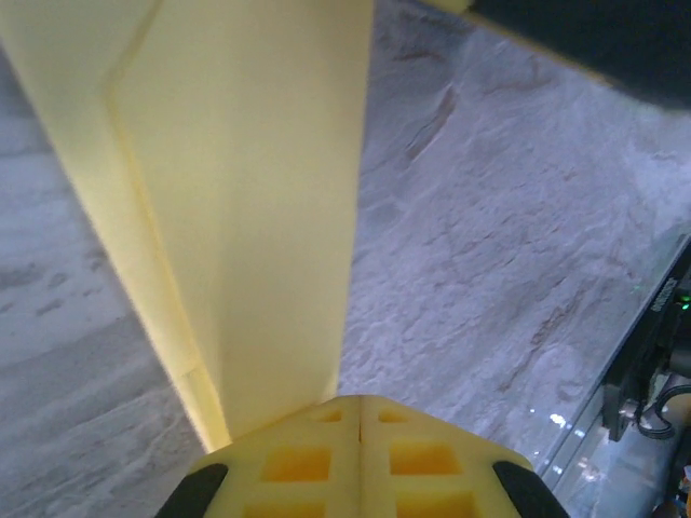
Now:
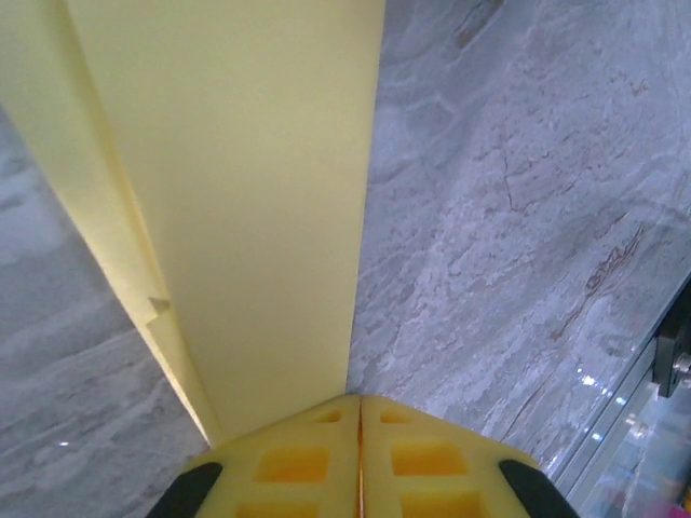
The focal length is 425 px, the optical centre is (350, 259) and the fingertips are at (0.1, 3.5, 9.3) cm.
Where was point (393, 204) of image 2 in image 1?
[353, 286]
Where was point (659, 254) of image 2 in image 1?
[599, 310]
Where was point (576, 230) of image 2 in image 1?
[518, 295]
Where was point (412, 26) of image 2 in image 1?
[371, 148]
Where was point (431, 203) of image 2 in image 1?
[386, 283]
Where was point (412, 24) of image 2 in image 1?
[371, 147]
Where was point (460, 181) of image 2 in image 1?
[411, 263]
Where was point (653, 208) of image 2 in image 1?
[591, 271]
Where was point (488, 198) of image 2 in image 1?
[436, 274]
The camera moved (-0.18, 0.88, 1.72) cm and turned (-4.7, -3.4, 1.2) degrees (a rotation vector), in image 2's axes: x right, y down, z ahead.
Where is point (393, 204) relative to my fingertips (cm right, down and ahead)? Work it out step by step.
Same point in image 1: (353, 286)
Lens distortion: small
With the camera's turn undone = (353, 286) rotated by (4.7, 3.4, -1.2) degrees = (378, 251)
Shift in y = 251 − 204 = 47 px
Pixels from centre = 251 − 259 = -8 px
Depth = (focal length × move down − pixels from centre × move ahead) ÷ shift = (425 × 0.88 − (-8) × 1.72) ÷ 47 = (374 − (-13.76)) ÷ 47 = 387.76 ÷ 47 = 8.3 cm
Right of the camera = (x − centre x) × depth ÷ focal length = (393 − 350) × 8.3 ÷ 425 = 0.8 cm
Down from the camera = (y − centre y) × depth ÷ focal length = (204 − 259) × 8.3 ÷ 425 = -1.1 cm
Offset = (right, down, depth) − fingertips = (0.8, -1.1, 8.3) − (0.1, 3.5, 9.3) = (0.7, -4.6, -1.0) cm
Between the fingers? no
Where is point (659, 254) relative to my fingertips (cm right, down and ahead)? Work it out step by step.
Same point in image 1: (599, 310)
Lens distortion: small
With the camera's turn undone = (599, 310) rotated by (4.7, 3.4, -1.2) degrees = (633, 271)
Shift in x = 633 − 659 = -26 px
Pixels from centre = 633 − 350 = 283 px
Depth = (focal length × move right − pixels from centre × move ahead) ÷ shift = (425 × (-0.18) − 283 × 1.72) ÷ (-26) = (-76.5 − 486.76) ÷ (-26) = -563.26 ÷ (-26) = 21.7 cm
Right of the camera ≈ 16.0 cm
Down from the camera ≈ -0.3 cm
Offset = (right, down, depth) − fingertips = (16.0, -0.3, 21.7) − (0.1, 3.5, 9.3) = (15.9, -3.8, 12.4) cm
Between the fingers? no
